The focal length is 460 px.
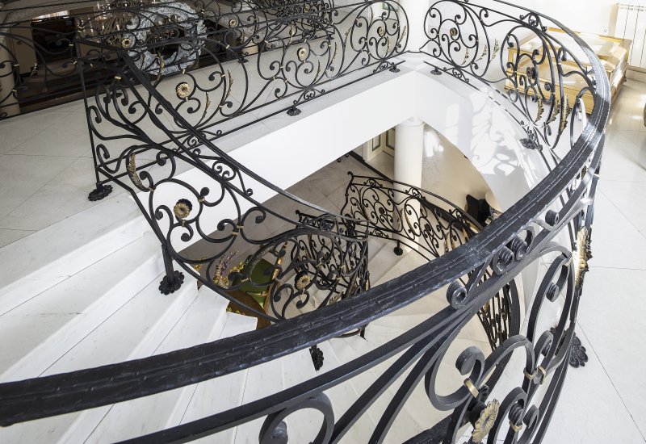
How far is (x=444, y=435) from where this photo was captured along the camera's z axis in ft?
4.50

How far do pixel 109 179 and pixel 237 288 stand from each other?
1.26 meters

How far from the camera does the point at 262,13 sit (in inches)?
312

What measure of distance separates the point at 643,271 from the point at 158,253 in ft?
10.3

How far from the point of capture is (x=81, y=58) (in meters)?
2.99

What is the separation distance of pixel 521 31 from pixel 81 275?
299 inches

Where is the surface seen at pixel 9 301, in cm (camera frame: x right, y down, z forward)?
(-172, 44, 252)

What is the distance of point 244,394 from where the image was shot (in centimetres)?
280

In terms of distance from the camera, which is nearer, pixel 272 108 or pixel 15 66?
pixel 15 66

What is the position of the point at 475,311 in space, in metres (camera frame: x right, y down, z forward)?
(0.39, 0.23, 1.17)

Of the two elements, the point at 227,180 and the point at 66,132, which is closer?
the point at 227,180

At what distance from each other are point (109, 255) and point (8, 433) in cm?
129

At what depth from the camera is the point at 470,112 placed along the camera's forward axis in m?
5.46

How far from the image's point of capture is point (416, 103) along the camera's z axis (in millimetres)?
6164

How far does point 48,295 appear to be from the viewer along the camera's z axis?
2676 mm

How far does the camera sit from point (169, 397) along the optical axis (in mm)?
2410

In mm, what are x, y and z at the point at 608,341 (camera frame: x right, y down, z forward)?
(1451, 610, 2340)

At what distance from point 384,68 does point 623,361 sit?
447cm

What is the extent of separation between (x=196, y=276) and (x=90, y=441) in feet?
3.74

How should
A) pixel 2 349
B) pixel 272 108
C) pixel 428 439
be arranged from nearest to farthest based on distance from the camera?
1. pixel 428 439
2. pixel 2 349
3. pixel 272 108

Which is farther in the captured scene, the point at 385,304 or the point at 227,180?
the point at 227,180

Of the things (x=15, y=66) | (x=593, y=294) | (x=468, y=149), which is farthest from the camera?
(x=468, y=149)

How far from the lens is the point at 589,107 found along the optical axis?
17.9ft
